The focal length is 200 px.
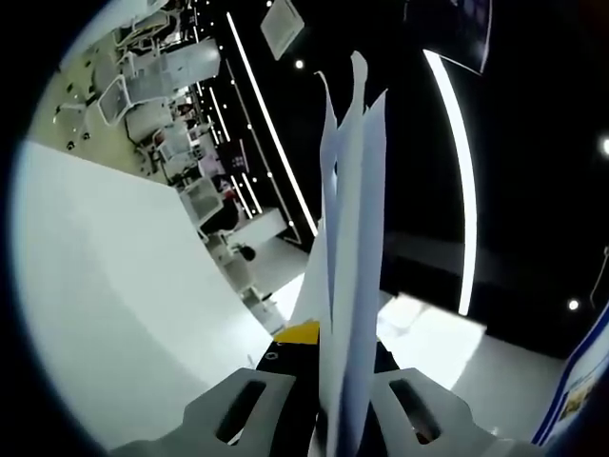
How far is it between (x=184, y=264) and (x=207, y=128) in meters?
4.330

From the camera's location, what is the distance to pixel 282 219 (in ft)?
20.241

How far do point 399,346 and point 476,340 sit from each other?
3.815ft

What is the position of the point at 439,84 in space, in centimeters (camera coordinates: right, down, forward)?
(91.3, -114.5, 107.5)

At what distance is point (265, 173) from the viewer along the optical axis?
568.4 centimetres

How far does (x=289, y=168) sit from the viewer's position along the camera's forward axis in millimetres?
4031

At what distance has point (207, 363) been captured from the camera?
0.185 meters

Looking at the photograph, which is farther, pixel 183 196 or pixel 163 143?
pixel 163 143

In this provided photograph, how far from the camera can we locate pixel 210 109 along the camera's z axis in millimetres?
5583

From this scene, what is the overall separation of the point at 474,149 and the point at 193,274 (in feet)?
7.489

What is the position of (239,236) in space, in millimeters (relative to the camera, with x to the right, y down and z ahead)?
(-2464, 215, 5502)

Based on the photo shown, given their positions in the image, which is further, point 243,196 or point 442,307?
point 243,196

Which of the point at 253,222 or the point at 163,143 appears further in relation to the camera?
the point at 253,222

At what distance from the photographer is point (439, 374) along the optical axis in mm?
1706

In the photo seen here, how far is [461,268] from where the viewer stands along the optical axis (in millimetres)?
2244

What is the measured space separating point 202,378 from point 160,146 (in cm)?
346.7

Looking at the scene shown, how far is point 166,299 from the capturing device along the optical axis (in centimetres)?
19.4
